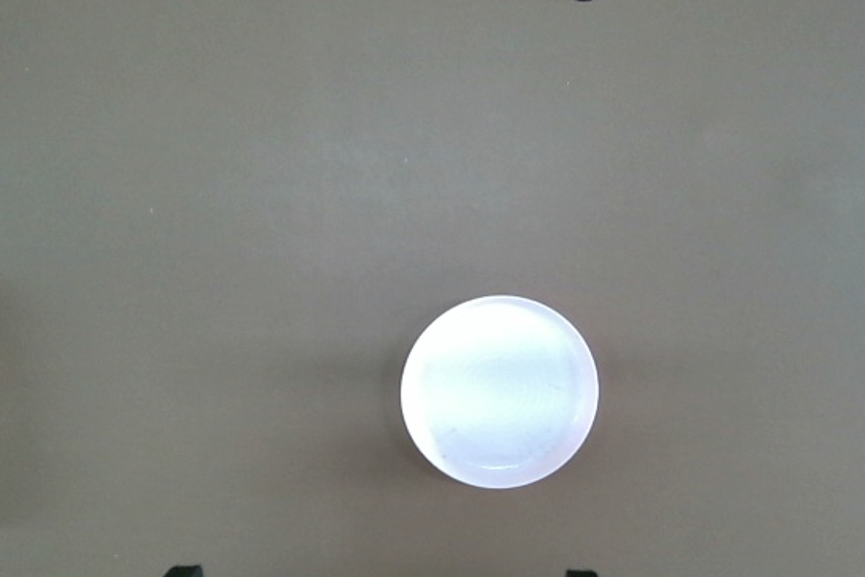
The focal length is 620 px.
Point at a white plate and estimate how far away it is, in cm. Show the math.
Location: (501, 378)
Opposite edges: (401, 392), (598, 392)
Apparent size = 598 - 401 = 197 px
Actual size ≈ 18.5 cm
Depth = focal length * actual size / apparent size = 620 * 18.5 / 197 = 58.2 cm
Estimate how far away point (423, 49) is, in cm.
54.5
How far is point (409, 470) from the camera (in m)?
0.609
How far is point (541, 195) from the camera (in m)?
0.564
